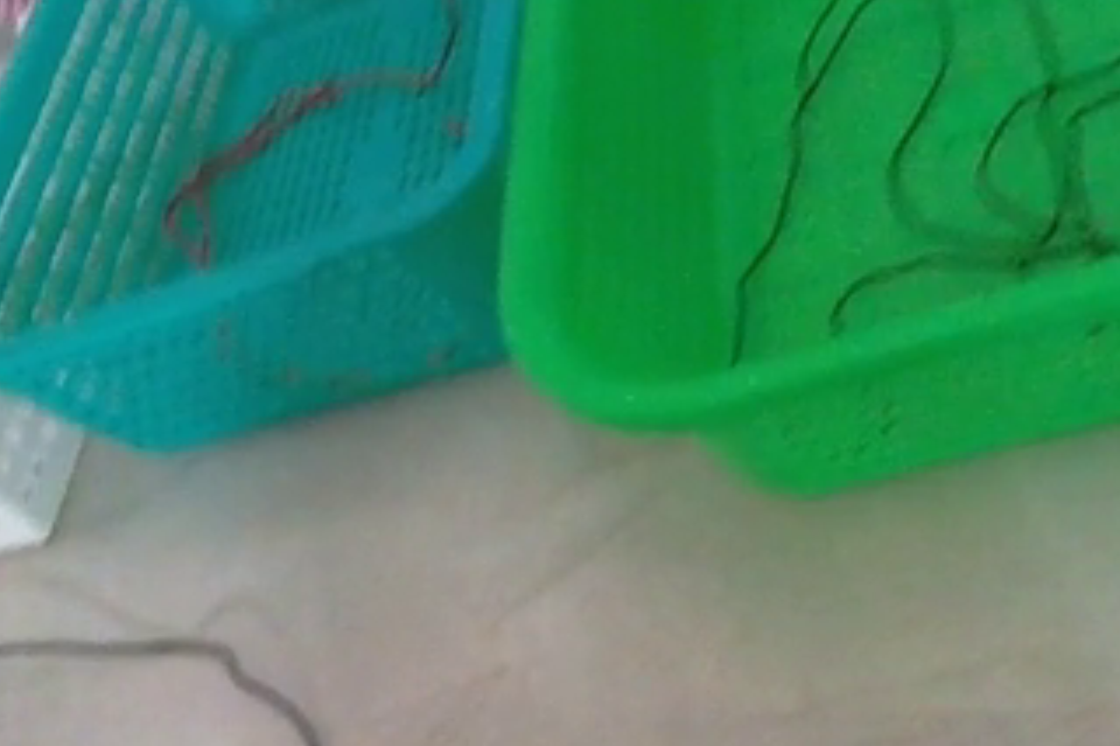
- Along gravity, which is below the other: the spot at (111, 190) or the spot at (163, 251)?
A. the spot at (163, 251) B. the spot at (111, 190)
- A
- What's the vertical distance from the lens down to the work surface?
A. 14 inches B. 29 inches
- A
